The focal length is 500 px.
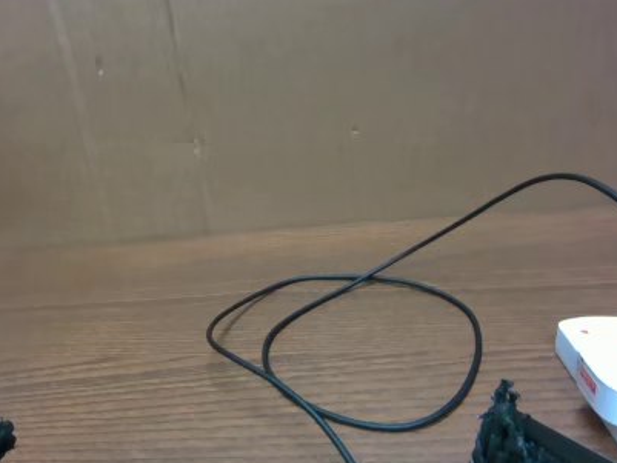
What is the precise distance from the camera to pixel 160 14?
0.554 meters

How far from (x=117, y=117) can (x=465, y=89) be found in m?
0.407

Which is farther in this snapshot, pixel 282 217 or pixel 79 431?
pixel 282 217

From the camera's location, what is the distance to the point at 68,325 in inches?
18.87

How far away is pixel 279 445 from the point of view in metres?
0.324

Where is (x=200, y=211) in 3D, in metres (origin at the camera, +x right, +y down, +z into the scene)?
(-0.142, -0.026, 0.645)

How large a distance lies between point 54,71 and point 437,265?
500mm

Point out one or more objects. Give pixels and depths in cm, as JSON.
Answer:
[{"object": "wall", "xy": [213, 94], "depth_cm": 58.6}]

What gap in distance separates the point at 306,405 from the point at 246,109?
36.8 cm

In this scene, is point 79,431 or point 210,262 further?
point 210,262

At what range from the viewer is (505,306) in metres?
0.448

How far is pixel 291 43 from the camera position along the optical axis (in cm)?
56.2

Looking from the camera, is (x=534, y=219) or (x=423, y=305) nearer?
(x=423, y=305)

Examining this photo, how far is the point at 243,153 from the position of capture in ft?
2.010

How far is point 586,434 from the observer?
319 millimetres

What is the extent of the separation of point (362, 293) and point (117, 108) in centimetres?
37.2

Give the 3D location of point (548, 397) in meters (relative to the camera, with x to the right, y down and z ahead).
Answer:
(0.156, 0.109, 0.348)

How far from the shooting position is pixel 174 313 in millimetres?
484
